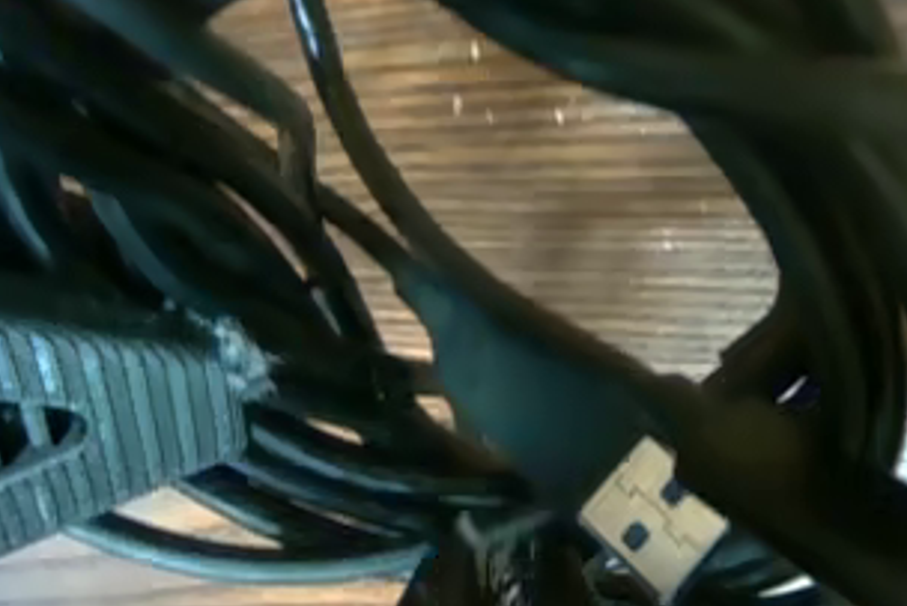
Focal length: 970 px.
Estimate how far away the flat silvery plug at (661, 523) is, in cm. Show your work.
Real span ≈ 1.2 cm
Endpoints: (608, 472), (699, 559)
Span in pixels = √((699 - 608)² + (559 - 472)²) = 126 px
Depth = focal length · real span / span in pixels = 970 · 1.2 / 126 = 9.2 cm
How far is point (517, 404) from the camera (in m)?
0.105
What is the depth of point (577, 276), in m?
0.179
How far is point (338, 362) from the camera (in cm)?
10.6
